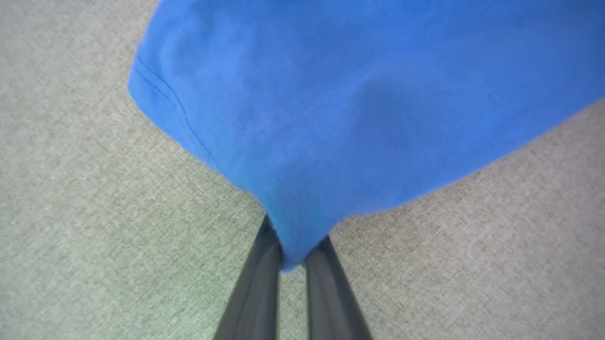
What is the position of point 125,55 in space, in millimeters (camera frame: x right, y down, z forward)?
(-99, -61, 126)

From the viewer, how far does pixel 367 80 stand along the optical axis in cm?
10.7

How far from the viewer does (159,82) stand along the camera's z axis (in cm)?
11.3

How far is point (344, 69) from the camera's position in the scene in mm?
111

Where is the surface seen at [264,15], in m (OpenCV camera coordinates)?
(-0.018, -0.071, 0.109)

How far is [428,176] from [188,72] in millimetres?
125

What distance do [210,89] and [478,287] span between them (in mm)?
162

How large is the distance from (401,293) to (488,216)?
5.7cm

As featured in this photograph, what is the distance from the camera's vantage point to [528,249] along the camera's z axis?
11.2 cm

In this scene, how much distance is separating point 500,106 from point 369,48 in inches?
2.71

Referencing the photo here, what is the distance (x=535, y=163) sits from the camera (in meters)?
0.113

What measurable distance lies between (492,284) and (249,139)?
0.139 m

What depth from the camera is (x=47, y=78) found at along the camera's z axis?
127 mm

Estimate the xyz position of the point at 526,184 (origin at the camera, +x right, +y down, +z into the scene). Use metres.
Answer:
(0.114, 0.011, 0.113)

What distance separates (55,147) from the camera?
12.1 cm

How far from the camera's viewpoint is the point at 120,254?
0.110m

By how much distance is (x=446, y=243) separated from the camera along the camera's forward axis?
0.362 feet

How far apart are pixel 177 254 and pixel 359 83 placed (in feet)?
0.388
